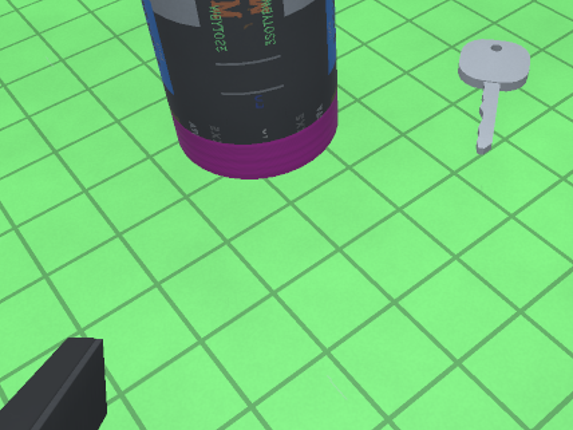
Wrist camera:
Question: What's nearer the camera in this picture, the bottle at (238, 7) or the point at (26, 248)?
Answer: The bottle at (238, 7) is closest.

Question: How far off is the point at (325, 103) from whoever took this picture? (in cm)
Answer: I'd say 20.9 centimetres.

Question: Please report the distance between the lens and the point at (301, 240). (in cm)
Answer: Approximately 19.9 centimetres.

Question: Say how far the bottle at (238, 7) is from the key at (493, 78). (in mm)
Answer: Close to 103 millimetres.

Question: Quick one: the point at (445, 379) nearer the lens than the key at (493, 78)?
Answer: Yes

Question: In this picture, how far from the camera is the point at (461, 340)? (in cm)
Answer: Roughly 17.4 centimetres.

